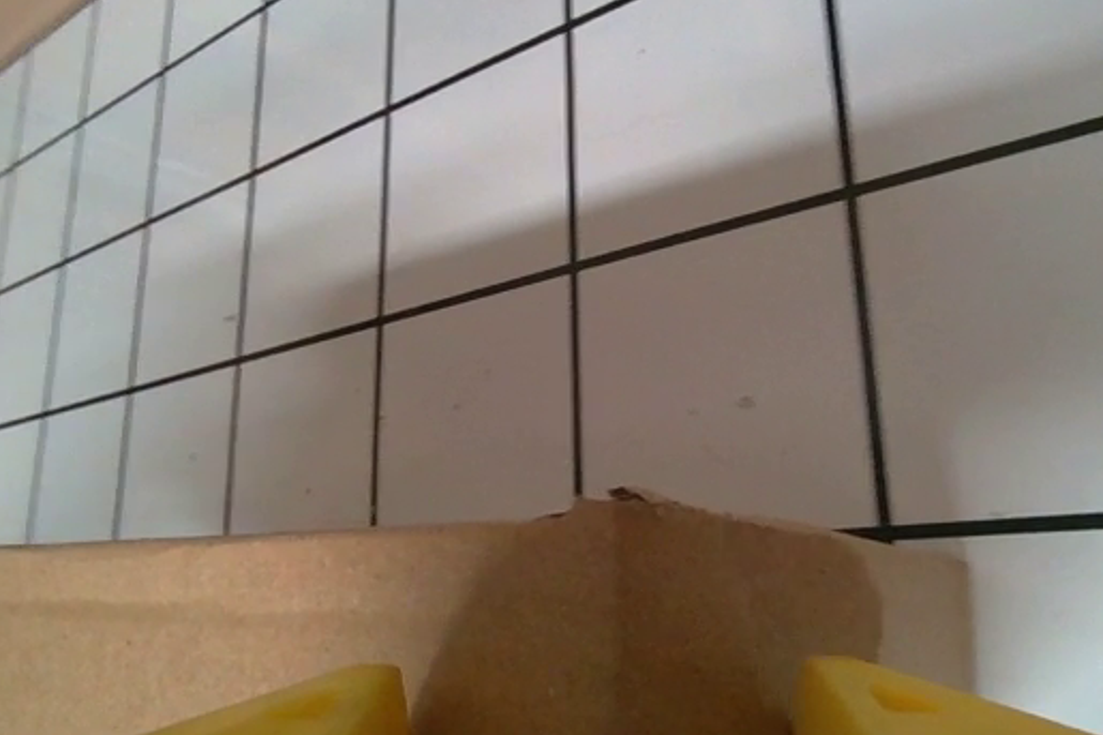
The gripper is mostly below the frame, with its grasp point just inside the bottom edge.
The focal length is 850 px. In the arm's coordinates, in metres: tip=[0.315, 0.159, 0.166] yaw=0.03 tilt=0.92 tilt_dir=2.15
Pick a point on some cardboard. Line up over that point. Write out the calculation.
Cardboard: pixel (598, 654)
Spot straight below the gripper: (600, 707)
Offset right in the image ≈ 0.006 m
Offset up in the image ≈ 0.006 m
Image right, in the arm's axes = (cos(yaw), sin(yaw)) = (cos(0.03), sin(0.03)) = (1.000, 0.030)
Image up, in the arm's axes = (-sin(yaw), cos(yaw)) = (-0.030, 1.000)
Move = offset right · image right + offset up · image up = 0.006 · (1.000, 0.030) + 0.006 · (-0.030, 1.000) = (0.006, 0.006) m
Target = tip + move = (0.315, 0.159) + (0.006, 0.006) = (0.321, 0.165) m
Length of the move = √(0.006² + 0.006²) = 0.008 m
Lined up before the move (within 0.02 m)? 0.008 < 0.02, so yes
